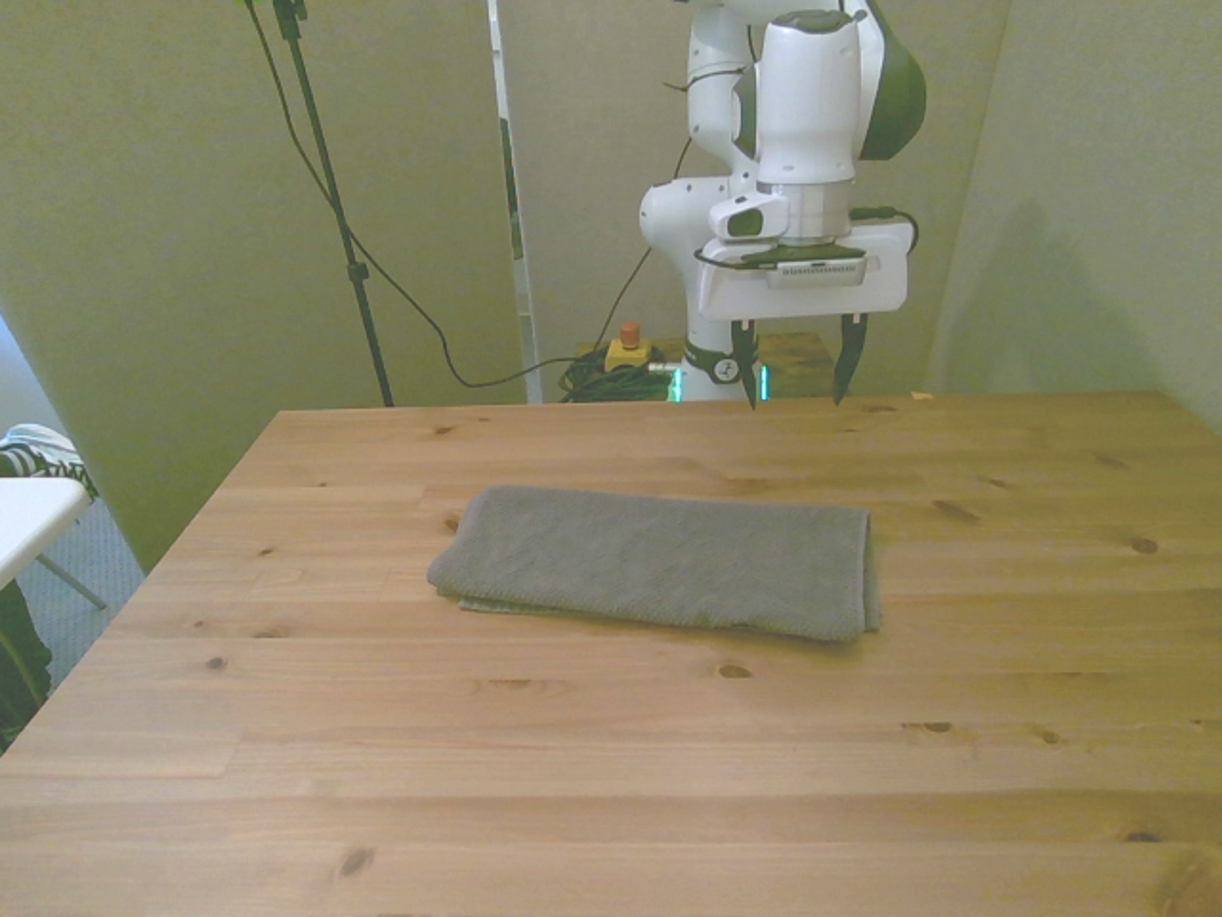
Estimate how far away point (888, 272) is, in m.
0.70
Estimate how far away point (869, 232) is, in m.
0.69
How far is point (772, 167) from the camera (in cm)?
65.7
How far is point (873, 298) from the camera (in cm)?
71.4
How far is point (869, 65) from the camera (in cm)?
69.1
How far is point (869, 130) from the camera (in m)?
0.70
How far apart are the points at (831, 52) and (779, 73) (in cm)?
4.2
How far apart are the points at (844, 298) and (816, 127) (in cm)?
16.2
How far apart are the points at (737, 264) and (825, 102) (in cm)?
15.2
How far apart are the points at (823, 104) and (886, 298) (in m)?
0.19
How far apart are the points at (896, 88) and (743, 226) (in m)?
0.19
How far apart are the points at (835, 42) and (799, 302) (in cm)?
21.7
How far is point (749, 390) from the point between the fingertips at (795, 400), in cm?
5.4
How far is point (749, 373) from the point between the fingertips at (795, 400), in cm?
6.3
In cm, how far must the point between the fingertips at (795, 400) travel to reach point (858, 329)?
9.5
